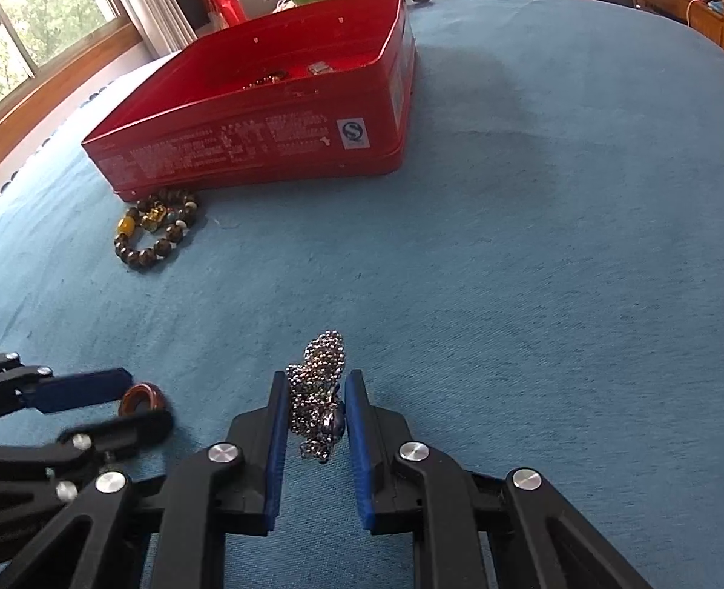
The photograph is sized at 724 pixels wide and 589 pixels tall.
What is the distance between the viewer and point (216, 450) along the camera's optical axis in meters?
0.08

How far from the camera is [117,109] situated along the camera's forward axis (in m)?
0.25

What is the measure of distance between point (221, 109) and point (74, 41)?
2006mm

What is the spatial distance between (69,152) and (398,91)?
54.8 cm

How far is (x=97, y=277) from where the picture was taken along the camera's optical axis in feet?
0.72

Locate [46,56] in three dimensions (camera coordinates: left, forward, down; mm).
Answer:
(1433, 987, -1132)

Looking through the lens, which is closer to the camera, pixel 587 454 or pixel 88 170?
pixel 587 454

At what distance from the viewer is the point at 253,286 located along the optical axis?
0.602ft

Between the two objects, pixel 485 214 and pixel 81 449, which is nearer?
pixel 81 449

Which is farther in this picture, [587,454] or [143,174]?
[143,174]

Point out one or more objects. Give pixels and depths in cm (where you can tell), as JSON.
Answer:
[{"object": "blue cloth", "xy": [559, 268], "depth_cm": 15.5}, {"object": "silver ball chain", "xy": [316, 401]}]

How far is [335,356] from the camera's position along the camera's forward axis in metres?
0.12

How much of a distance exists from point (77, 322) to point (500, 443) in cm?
25.7

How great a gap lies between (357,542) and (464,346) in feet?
0.28

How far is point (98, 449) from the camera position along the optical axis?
0.349 feet

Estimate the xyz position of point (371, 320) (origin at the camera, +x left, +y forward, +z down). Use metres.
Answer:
(-0.004, 0.160, 0.011)

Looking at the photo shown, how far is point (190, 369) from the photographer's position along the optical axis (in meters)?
0.16

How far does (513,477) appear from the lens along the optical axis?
0.07 metres
